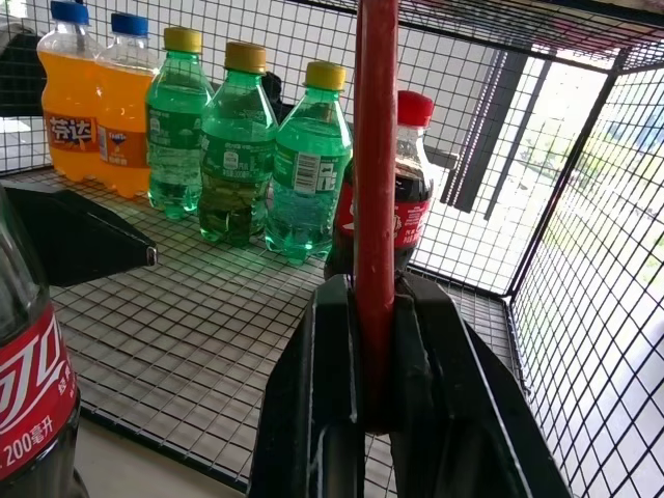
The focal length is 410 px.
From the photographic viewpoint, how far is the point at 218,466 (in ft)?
0.604

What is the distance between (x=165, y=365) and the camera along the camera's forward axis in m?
0.231

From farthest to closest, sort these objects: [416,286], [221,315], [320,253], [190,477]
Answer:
[320,253]
[221,315]
[190,477]
[416,286]

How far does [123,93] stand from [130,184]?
0.082 meters

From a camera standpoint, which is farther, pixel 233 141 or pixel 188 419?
pixel 233 141

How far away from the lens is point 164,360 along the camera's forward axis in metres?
0.234

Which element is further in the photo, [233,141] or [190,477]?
[233,141]

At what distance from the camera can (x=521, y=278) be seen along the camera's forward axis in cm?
39.4

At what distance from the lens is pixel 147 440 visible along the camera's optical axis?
0.620ft

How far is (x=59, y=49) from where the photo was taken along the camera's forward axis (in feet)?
1.201

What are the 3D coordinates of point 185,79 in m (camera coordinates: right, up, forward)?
(-0.118, 0.139, 0.339)

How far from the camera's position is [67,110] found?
37.8 centimetres

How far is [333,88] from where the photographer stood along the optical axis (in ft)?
1.018

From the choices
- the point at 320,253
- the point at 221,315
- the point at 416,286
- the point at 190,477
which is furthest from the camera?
the point at 320,253

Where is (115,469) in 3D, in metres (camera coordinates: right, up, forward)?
(-0.092, -0.097, 0.177)

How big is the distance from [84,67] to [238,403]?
0.337 m

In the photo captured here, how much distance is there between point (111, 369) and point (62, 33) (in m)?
0.320

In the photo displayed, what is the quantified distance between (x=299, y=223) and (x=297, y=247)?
23mm

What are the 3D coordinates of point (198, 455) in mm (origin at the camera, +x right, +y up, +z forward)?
(-59, -96, 187)

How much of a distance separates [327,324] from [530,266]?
38.4cm

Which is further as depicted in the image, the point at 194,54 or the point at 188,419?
the point at 194,54

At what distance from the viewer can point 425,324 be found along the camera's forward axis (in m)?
0.070

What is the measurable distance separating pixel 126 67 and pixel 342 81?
0.660 feet
